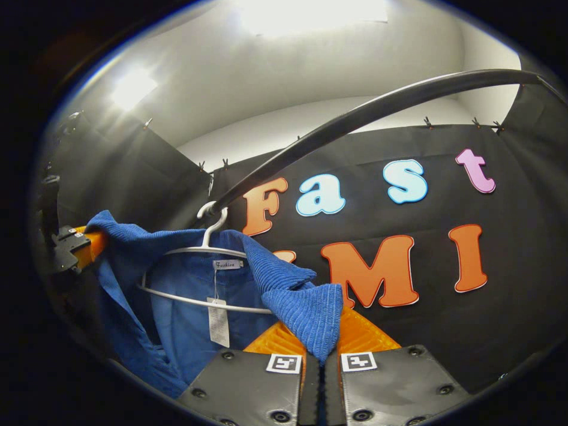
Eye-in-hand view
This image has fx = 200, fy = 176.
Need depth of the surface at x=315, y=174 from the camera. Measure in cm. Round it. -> Approximately 102 cm
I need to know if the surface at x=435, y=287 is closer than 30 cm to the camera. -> No
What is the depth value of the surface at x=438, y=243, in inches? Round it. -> Approximately 23 in
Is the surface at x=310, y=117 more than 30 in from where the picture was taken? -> Yes
